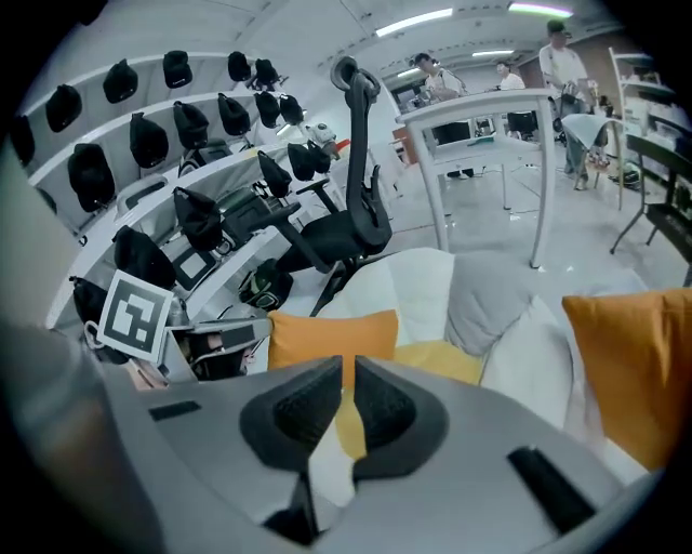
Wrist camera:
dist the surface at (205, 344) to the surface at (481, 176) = 262.7cm
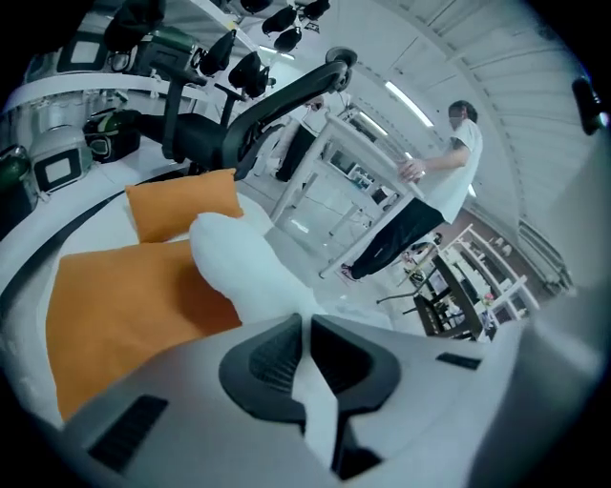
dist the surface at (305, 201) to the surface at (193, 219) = 157.1cm
